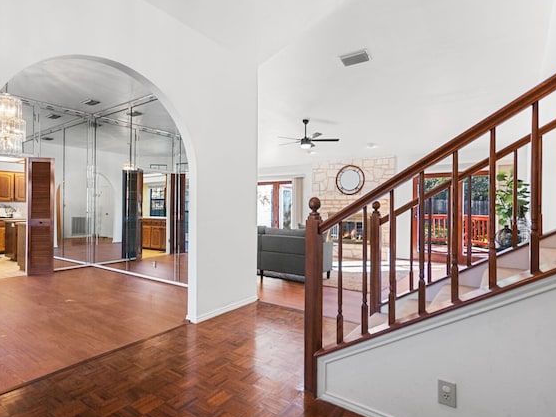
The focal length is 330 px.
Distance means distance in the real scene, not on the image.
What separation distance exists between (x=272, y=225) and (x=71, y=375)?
7.99 metres

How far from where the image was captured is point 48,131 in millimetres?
6604

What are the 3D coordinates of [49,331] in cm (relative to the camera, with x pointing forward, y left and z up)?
(290, 208, -112)

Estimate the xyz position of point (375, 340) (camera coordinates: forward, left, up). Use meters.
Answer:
(1.79, -0.52, -0.70)

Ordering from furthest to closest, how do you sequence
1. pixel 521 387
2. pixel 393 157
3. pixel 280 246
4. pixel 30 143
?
pixel 393 157
pixel 30 143
pixel 280 246
pixel 521 387

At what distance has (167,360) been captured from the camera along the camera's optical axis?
2420 millimetres

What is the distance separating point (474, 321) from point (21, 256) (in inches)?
271

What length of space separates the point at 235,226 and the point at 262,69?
116 inches

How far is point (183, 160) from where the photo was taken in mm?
4922

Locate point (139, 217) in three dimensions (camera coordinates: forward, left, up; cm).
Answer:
(611, 263, -17)

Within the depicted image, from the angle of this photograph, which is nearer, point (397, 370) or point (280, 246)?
point (397, 370)

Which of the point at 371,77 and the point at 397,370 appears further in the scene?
the point at 371,77

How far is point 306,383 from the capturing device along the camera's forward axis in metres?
2.04

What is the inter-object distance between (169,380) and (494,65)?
18.5 feet

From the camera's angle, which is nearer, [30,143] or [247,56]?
[247,56]

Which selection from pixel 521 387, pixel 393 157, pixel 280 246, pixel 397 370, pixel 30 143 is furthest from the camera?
pixel 393 157

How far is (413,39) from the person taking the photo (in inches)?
171

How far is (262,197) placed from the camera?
10414 mm

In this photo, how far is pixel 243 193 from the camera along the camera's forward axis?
3808 millimetres

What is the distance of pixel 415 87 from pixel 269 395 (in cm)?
517

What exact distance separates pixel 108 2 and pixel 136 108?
2.89 m

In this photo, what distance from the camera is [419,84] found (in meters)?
5.36

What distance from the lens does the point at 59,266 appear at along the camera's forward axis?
6073 millimetres
